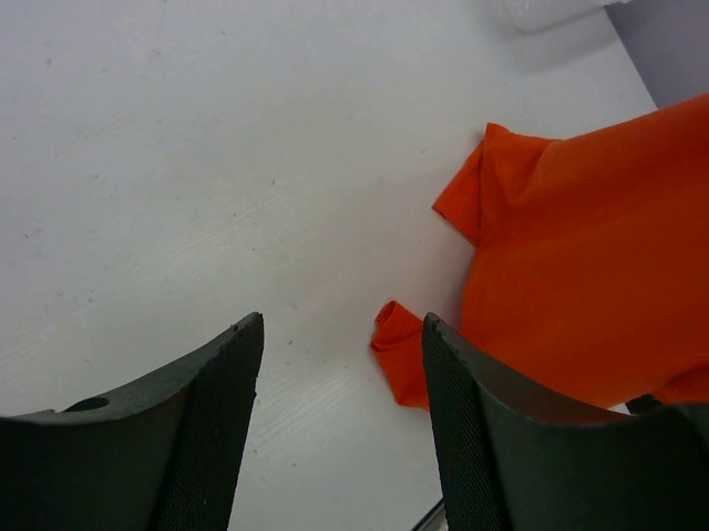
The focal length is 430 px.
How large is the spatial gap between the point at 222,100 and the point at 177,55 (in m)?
0.048

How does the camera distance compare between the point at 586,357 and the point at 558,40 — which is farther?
the point at 558,40

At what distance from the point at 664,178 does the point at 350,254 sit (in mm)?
242

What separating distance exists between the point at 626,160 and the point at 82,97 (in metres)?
0.406

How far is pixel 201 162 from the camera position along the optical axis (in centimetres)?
34.3

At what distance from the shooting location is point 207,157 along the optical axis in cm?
34.5

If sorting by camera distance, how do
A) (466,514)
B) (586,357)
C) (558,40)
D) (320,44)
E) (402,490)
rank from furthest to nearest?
(558,40) → (320,44) → (402,490) → (586,357) → (466,514)

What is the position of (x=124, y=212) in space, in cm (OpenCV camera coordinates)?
(-17.4, -4.1, 31.5)

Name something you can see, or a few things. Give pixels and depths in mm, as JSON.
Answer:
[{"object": "t-shirt", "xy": [587, 266], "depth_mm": 331}]

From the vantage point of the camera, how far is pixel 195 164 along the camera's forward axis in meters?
0.341

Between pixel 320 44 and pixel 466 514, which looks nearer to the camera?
pixel 466 514

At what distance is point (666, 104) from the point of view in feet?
2.066

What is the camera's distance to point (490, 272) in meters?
0.397

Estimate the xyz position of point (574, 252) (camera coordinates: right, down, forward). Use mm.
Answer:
(170, -13, 343)

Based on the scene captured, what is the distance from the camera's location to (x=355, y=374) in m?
0.363

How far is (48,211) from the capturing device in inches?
11.65

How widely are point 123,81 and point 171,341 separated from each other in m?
0.203

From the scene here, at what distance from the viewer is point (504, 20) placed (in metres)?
0.510
